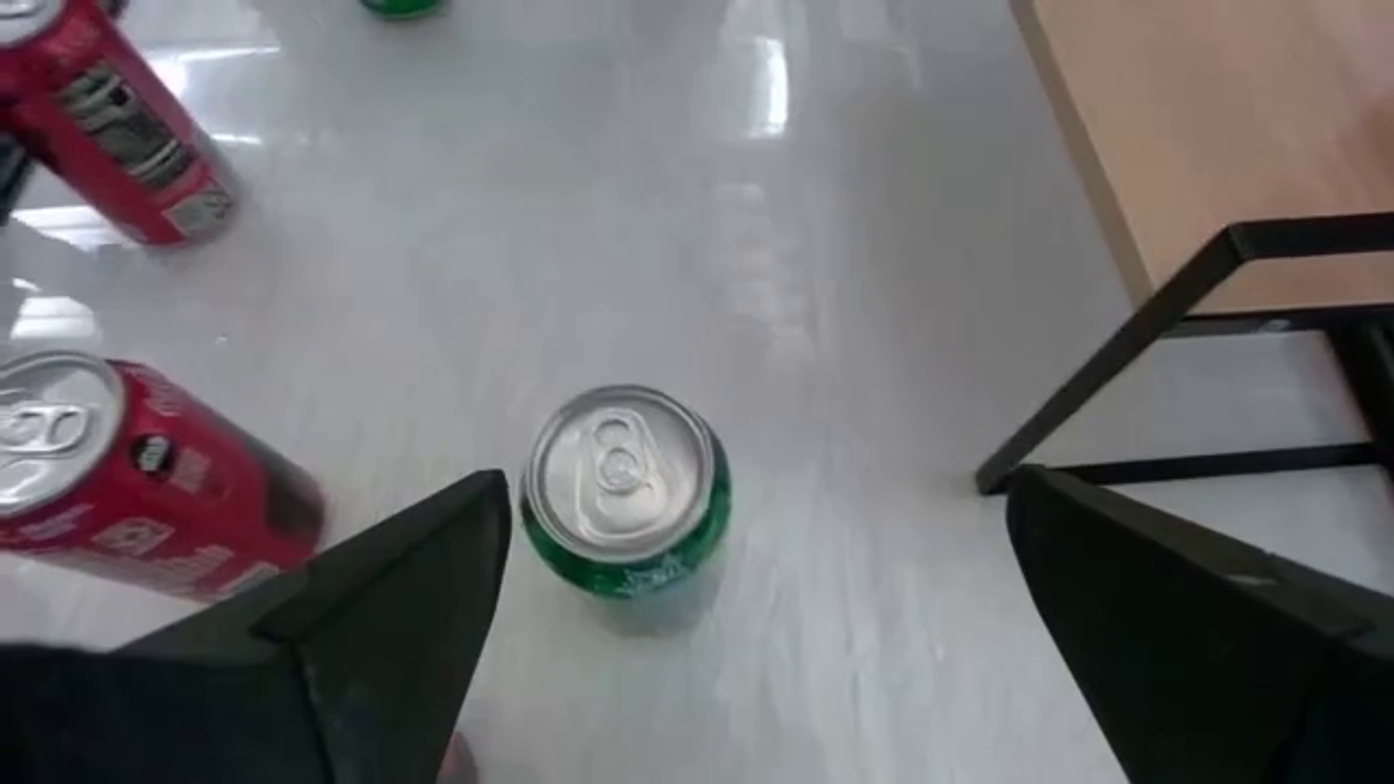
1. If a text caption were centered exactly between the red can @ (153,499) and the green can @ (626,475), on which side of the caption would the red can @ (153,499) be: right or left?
left
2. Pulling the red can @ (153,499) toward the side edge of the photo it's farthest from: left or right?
right
